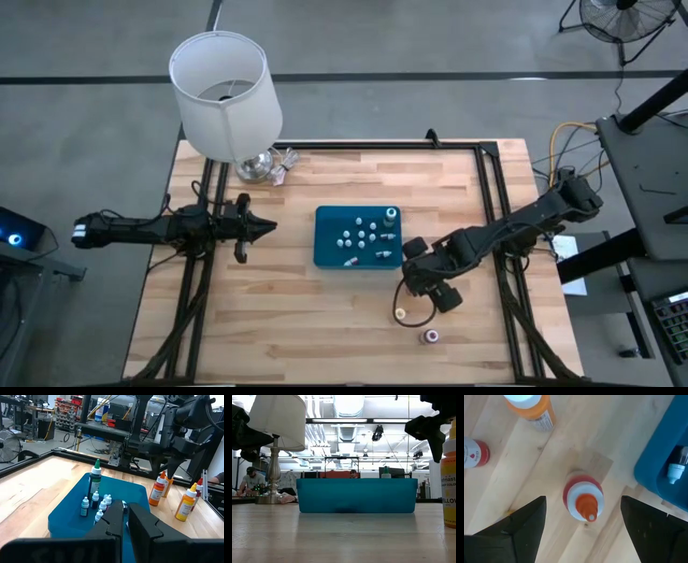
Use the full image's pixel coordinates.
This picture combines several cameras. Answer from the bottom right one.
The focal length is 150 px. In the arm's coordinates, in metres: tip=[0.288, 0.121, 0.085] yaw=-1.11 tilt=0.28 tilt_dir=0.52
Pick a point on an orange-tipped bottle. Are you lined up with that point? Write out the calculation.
Orange-tipped bottle: at (583, 498)
Where the gripper would land: (587, 504)
Error right in the picture ≈ -0.003 m
Error up in the picture ≈ 0.006 m
Picture right, in the arm's axes = (cos(yaw), sin(yaw)) = (cos(-1.11), sin(-1.11)) = (0.445, -0.896)
Picture up, in the arm's axes = (-sin(yaw), cos(yaw)) = (0.896, 0.445)
Move = error right · picture right + error up · picture up = -0.003 · (0.445, -0.896) + 0.006 · (0.896, 0.445) = (0.004, 0.005) m
Goal = tip + move = (0.288, 0.121) + (0.004, 0.005) = (0.292, 0.126) m
Length of the move = √(0.004² + 0.005²) = 0.006 m
Lined up (within 0.02 m)? 0.006 < 0.02, so yes
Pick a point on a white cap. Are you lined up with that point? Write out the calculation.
White cap: at (529, 406)
Where the gripper would land: (587, 504)
Error right in the picture ≈ -0.042 m
Error up in the picture ≈ 0.071 m
Picture right, in the arm's axes = (cos(yaw), sin(yaw)) = (cos(-1.11), sin(-1.11)) = (0.445, -0.896)
Picture up, in the arm's axes = (-sin(yaw), cos(yaw)) = (0.896, 0.445)
Move = error right · picture right + error up · picture up = -0.042 · (0.445, -0.896) + 0.071 · (0.896, 0.445) = (0.045, 0.069) m
Goal = tip + move = (0.288, 0.121) + (0.045, 0.069) = (0.333, 0.190) m
Length of the move = √(0.045² + 0.069²) = 0.082 m
Lined up (within 0.02 m)? 0.082 ≥ 0.02, so no
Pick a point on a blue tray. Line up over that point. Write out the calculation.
Blue tray: at (652, 475)
Where the gripper would land: (587, 504)
Error right in the picture ≈ 0.071 m
Error up in the picture ≈ 0.019 m
Picture right, in the arm's axes = (cos(yaw), sin(yaw)) = (cos(-1.11), sin(-1.11)) = (0.445, -0.896)
Picture up, in the arm's axes = (-sin(yaw), cos(yaw)) = (0.896, 0.445)
Move = error right · picture right + error up · picture up = 0.071 · (0.445, -0.896) + 0.019 · (0.896, 0.445) = (0.049, -0.055) m
Goal = tip + move = (0.288, 0.121) + (0.049, -0.055) = (0.337, 0.066) m
Length of the move = √(0.049² + (-0.055)²) = 0.074 m
Already lined up (within 0.02 m)? 0.074 ≥ 0.02, so no
